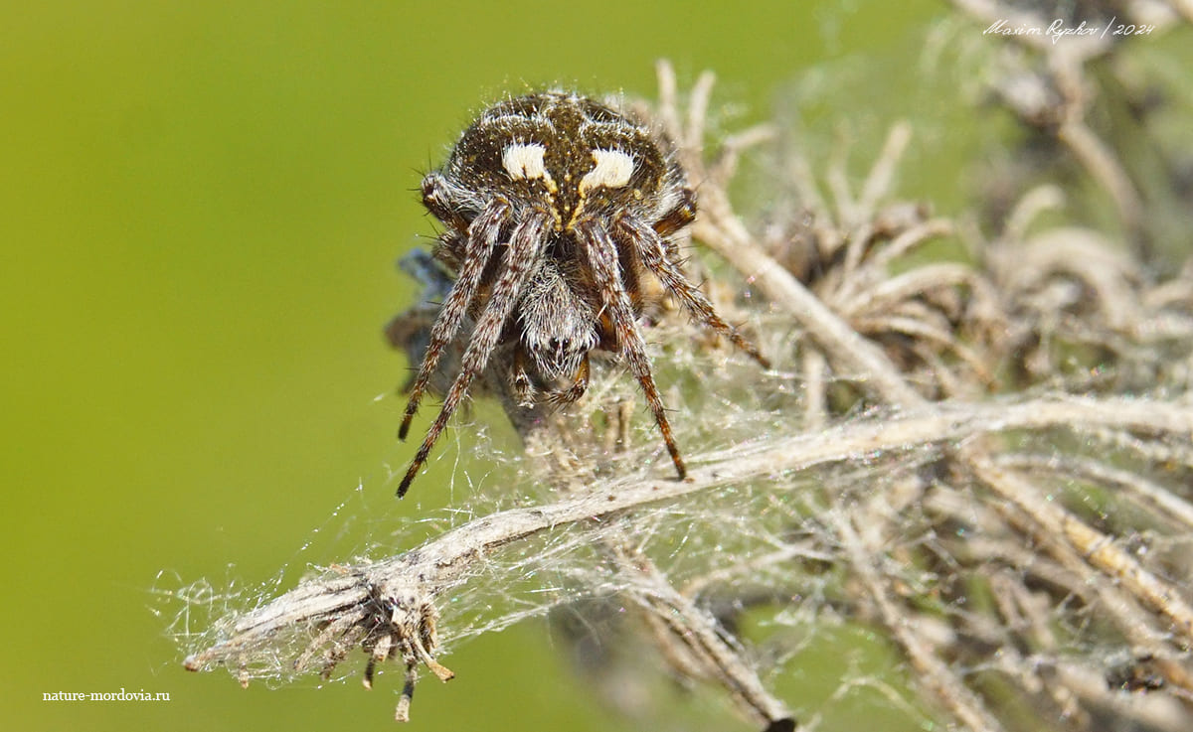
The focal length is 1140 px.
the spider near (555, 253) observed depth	3.3 centimetres.
